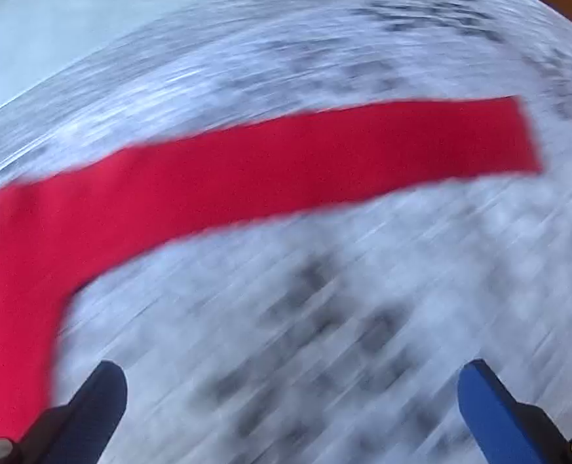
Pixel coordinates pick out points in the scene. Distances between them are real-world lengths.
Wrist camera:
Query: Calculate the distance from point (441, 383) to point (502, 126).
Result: Estimated: 0.230 m.
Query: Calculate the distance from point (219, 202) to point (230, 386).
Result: Estimated: 0.146 m.
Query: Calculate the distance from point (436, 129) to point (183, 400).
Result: Estimated: 0.292 m.
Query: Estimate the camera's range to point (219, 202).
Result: 0.321 m or so.
